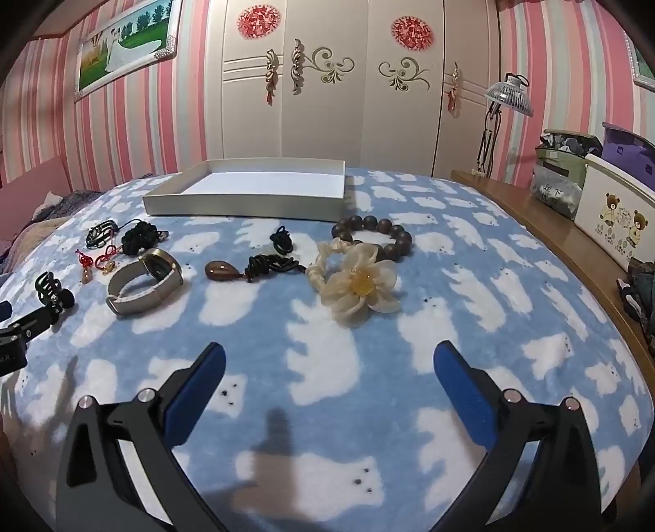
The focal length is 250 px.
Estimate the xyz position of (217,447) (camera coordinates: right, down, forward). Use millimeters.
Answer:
(-61, 98, 104)

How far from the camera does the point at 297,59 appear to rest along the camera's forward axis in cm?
87.4

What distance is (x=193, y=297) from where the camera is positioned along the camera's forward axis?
199mm

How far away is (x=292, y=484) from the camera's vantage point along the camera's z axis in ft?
0.30

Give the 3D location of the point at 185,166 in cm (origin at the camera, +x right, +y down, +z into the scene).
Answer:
(-114.6, -82.7, 168.3)

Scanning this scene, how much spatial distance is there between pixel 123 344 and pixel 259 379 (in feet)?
0.40

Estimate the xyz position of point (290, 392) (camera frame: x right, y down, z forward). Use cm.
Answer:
(-2.3, 7.5, 14.0)

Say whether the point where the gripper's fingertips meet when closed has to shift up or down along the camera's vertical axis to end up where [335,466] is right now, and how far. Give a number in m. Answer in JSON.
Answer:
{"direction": "down", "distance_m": 0.067}

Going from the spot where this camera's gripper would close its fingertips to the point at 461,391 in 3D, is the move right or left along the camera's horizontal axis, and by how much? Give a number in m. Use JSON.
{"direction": "right", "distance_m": 0.051}

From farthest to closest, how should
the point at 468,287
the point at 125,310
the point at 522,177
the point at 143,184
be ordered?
the point at 522,177 → the point at 143,184 → the point at 468,287 → the point at 125,310

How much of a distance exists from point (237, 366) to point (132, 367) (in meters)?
0.09

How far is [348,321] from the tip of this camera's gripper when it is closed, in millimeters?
64

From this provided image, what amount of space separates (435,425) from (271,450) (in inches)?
3.79

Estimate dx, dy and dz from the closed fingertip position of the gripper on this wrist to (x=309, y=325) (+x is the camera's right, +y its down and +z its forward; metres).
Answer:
(-0.015, 0.006, 0.057)

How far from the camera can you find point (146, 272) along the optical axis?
8.12 inches

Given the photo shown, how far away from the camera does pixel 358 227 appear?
1.035 feet

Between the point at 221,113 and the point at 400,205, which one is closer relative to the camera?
the point at 400,205

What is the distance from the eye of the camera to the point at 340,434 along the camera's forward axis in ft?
0.39

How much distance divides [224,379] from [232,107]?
1292mm

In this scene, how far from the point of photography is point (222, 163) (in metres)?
0.51

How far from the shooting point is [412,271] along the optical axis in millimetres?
248

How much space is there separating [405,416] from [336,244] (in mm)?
161

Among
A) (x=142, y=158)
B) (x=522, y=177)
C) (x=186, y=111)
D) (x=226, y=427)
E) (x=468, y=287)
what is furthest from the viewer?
(x=142, y=158)

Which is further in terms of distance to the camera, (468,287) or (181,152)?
(181,152)

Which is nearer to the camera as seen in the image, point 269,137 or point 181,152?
point 269,137

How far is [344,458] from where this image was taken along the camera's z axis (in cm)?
10.7

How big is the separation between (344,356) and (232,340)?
0.266 ft
